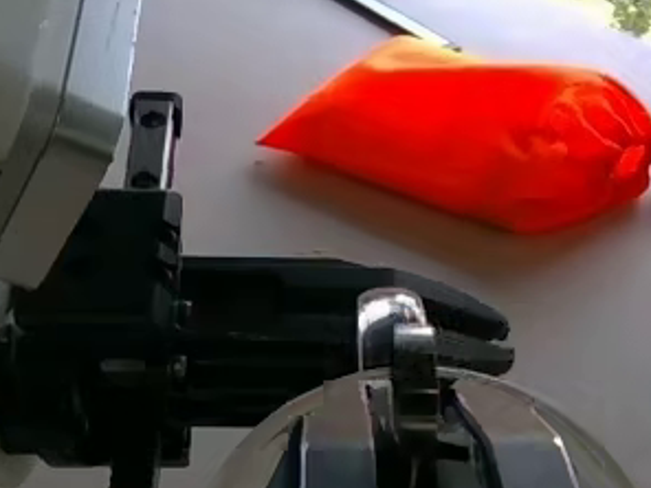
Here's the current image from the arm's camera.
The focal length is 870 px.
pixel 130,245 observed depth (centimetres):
17.9
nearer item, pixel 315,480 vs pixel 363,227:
pixel 315,480
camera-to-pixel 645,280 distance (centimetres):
42.8
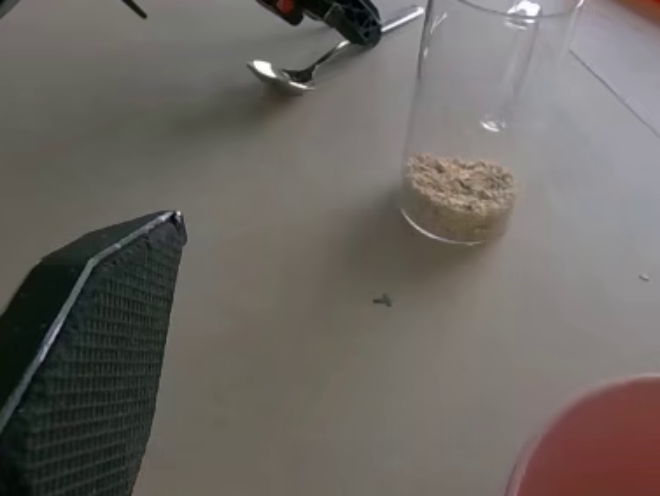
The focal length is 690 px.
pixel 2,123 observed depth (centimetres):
40.0
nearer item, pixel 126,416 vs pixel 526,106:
pixel 126,416
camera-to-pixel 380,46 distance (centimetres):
47.1
